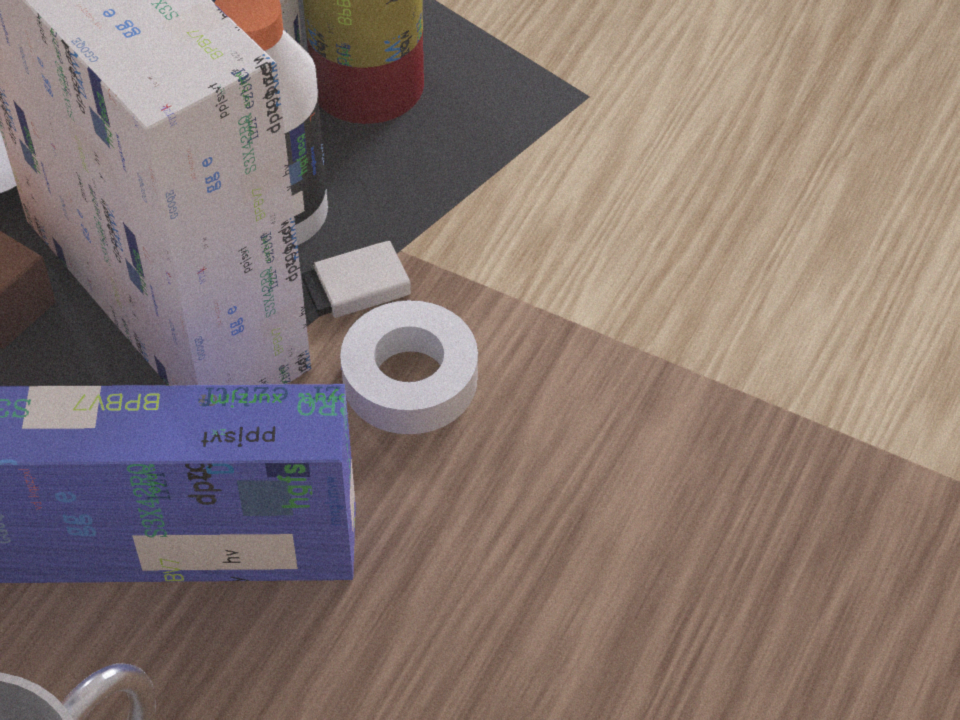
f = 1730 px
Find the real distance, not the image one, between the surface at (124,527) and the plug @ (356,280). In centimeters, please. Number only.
18.3
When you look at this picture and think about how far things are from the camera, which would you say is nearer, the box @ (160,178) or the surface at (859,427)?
box @ (160,178)
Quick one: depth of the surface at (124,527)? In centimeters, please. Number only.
70.2
